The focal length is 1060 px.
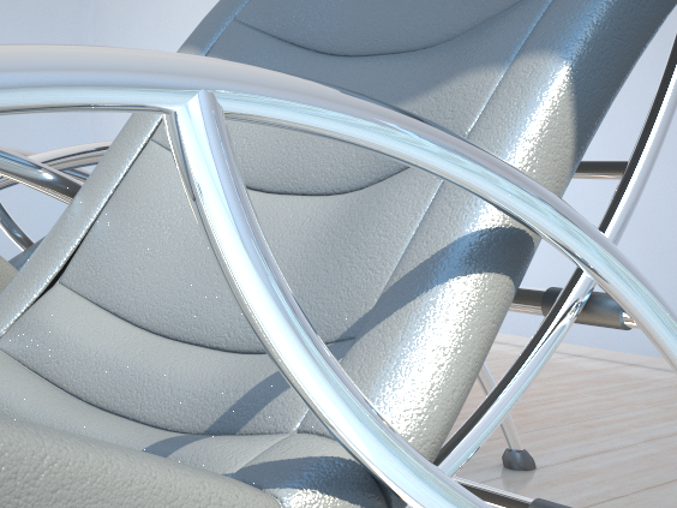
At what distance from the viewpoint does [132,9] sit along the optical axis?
6547 mm

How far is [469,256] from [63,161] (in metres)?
0.92

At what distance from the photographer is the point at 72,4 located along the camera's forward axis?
683 cm

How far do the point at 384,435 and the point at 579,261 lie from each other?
0.24 meters

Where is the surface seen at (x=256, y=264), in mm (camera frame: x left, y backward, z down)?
(46, -608, 6)

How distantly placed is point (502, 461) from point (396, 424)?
1.71 m

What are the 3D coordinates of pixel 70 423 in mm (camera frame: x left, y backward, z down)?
(247, -997, 157)

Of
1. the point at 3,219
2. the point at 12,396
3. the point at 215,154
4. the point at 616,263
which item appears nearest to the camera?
the point at 215,154

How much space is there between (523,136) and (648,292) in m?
0.17

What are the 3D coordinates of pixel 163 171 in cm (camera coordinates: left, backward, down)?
(20, -125, -9)

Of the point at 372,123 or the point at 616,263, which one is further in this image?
the point at 616,263

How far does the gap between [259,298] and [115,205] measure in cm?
67

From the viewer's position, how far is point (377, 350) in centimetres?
80

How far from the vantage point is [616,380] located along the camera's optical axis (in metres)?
3.55

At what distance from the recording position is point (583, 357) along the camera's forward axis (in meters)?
4.06

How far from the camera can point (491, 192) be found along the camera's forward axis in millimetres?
745

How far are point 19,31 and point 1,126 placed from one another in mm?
581

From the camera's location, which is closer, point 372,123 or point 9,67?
point 9,67

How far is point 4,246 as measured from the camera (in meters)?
6.64

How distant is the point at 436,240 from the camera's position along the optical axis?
0.84 metres

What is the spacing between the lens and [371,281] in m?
0.88

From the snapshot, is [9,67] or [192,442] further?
[192,442]

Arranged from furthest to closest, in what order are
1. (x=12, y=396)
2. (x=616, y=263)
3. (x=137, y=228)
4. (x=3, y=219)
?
(x=3, y=219) > (x=137, y=228) > (x=12, y=396) > (x=616, y=263)
